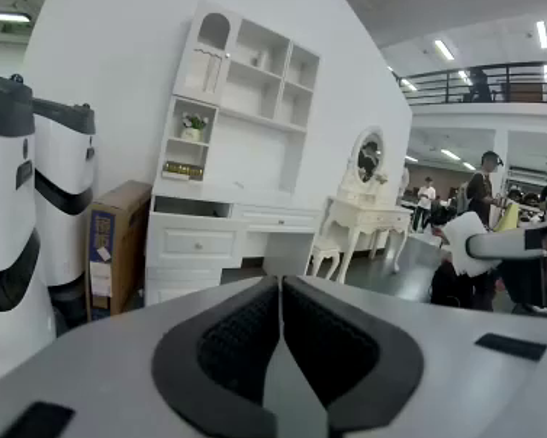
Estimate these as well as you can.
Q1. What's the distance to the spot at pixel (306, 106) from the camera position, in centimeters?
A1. About 153.1 centimeters.

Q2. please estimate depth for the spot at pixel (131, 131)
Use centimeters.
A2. About 120.7 centimeters.

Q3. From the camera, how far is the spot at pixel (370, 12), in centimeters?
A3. About 341.2 centimeters.

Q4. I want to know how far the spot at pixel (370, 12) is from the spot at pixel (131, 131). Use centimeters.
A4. About 575.0 centimeters.

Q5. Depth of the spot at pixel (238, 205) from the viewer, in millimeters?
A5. About 1121 millimeters.

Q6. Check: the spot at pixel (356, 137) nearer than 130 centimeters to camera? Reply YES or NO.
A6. NO.

